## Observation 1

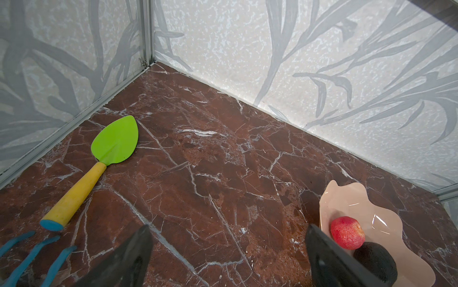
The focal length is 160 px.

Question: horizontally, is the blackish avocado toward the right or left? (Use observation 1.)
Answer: right

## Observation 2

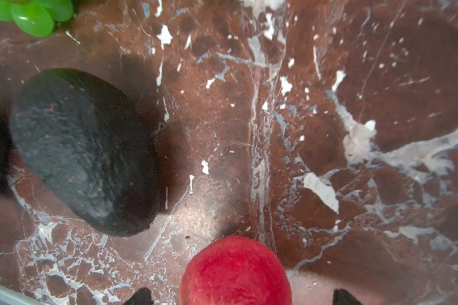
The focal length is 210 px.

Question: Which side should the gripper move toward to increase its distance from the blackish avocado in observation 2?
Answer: right

